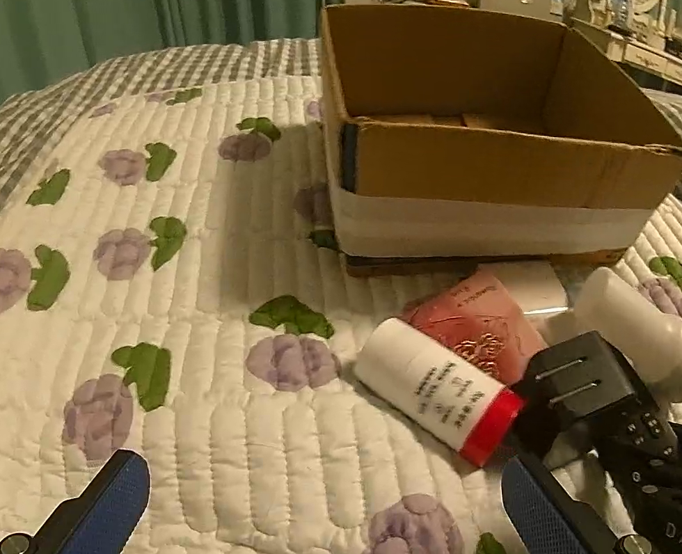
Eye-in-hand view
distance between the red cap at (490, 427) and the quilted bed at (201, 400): 12.4 cm
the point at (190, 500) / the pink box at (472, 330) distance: 15.9 cm
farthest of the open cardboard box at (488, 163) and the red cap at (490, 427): The open cardboard box
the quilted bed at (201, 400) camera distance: 17.5 cm
